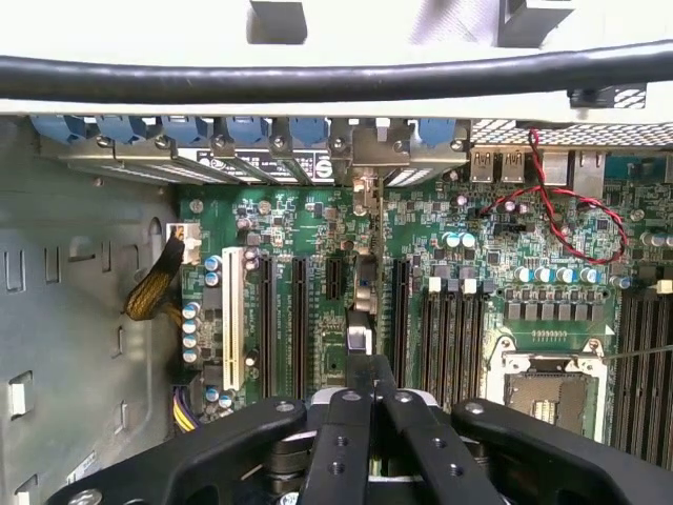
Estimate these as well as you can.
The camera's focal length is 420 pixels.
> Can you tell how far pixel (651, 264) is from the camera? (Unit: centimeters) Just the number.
25.4
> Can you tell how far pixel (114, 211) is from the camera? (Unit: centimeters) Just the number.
19.5
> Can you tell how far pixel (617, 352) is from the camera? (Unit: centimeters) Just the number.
25.9
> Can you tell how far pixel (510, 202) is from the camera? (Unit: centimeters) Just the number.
24.0
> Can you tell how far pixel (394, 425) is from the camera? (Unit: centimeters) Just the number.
9.9
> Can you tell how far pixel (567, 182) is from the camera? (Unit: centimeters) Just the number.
22.6
